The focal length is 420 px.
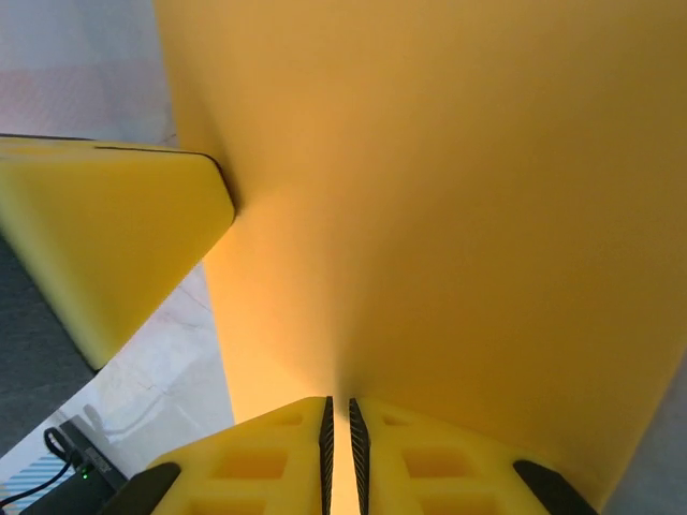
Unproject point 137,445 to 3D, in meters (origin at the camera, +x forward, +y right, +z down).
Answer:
(0.271, -0.130, 0.121)

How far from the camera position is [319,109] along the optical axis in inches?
2.60

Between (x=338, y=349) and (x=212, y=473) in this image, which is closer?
(x=212, y=473)

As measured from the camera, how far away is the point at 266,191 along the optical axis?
0.270 feet

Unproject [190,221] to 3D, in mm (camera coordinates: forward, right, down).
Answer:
(77, -27, -7)

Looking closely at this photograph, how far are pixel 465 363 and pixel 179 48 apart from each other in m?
0.080

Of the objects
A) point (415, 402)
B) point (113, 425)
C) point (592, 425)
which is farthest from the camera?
point (113, 425)

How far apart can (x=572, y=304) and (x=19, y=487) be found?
750 mm

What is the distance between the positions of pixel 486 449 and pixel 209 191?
0.067 m

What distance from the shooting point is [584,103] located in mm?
45

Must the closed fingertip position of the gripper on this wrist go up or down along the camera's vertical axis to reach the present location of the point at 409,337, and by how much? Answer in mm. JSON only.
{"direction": "up", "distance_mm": 21}

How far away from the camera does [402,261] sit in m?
0.067

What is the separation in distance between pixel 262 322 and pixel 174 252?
0.036 metres

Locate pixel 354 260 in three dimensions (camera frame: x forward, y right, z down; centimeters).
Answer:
(7.4, 0.3, 0.0)

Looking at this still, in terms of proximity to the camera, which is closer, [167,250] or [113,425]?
[167,250]

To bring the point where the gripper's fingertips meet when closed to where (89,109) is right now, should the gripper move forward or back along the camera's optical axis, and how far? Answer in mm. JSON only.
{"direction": "forward", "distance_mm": 28}

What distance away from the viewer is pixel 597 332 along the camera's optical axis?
0.053 metres

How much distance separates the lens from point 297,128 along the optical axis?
0.071 m

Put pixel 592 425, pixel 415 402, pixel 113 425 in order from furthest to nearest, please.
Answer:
pixel 113 425 > pixel 415 402 > pixel 592 425

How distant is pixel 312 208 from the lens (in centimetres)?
7.6

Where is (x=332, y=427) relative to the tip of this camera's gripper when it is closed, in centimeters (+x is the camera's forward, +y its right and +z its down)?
(0.1, -0.3, 0.2)

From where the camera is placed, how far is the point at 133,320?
0.067 metres

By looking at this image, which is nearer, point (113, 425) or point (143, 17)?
point (143, 17)

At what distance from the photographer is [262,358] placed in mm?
112

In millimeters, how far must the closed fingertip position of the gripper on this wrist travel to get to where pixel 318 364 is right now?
13

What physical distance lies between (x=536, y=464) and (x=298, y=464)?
3.5 cm

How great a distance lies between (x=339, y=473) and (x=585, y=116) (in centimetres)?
10.0
